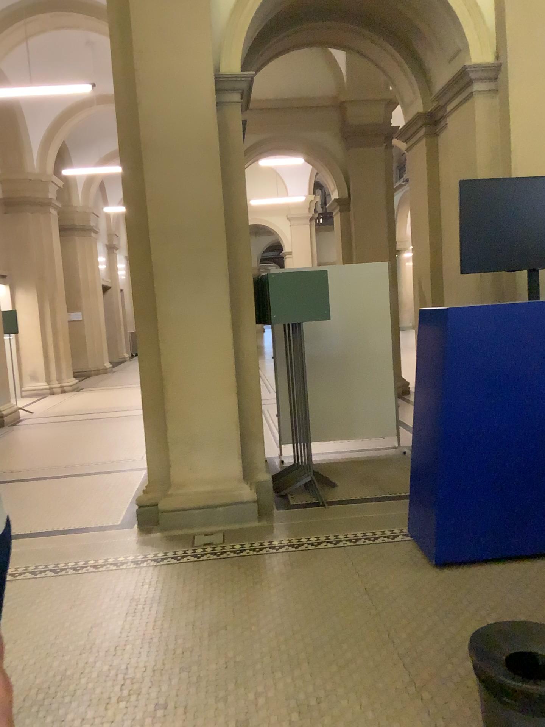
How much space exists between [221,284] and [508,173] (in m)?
2.22

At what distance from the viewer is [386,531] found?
3.99 meters

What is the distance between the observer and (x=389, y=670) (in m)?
2.48

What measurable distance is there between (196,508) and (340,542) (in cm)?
113

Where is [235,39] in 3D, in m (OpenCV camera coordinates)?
(-0.27, -2.27, 4.26)

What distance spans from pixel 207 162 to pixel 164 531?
8.46ft

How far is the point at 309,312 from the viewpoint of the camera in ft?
15.7

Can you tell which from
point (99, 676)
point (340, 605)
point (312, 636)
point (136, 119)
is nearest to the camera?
point (99, 676)

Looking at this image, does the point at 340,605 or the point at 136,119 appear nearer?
the point at 340,605

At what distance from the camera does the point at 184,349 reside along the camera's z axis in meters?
4.32

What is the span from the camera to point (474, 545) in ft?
11.2

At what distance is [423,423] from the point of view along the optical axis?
3.50 meters

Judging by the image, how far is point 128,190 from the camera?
13.9 feet

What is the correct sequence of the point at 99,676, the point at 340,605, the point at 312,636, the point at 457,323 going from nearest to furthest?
1. the point at 99,676
2. the point at 312,636
3. the point at 340,605
4. the point at 457,323

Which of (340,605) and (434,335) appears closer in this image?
(340,605)

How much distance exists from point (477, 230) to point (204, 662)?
2704mm

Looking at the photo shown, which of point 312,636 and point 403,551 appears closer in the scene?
point 312,636

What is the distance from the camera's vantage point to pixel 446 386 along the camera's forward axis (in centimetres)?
333

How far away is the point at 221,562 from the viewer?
12.0 feet

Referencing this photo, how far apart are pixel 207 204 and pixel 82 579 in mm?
2572

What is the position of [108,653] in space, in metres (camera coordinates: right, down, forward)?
(-0.75, 1.33, 2.74)

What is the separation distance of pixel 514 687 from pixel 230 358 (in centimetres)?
303

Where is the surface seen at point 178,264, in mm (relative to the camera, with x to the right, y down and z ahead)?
(-667, -684, 4250)
